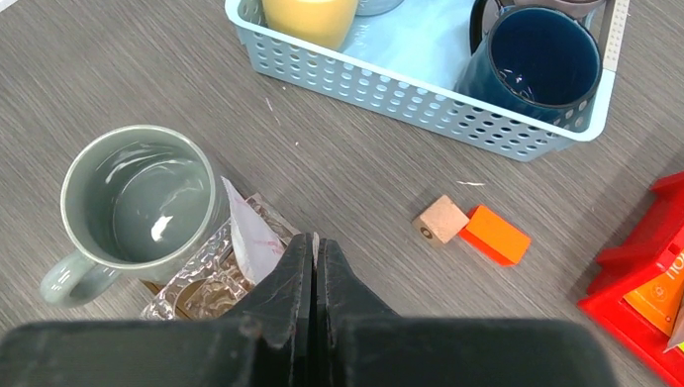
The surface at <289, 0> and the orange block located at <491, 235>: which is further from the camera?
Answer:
The orange block located at <491, 235> is more distant.
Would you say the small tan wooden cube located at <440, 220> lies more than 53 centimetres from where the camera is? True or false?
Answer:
false
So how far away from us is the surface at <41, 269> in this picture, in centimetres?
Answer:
Roughly 33.8 centimetres from the viewpoint.
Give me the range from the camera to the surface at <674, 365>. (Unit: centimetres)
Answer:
Roughly 32.5 centimetres.
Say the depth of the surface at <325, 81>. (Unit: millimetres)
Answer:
363 millimetres.
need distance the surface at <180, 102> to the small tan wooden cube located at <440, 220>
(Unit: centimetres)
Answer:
25.2 centimetres or so.
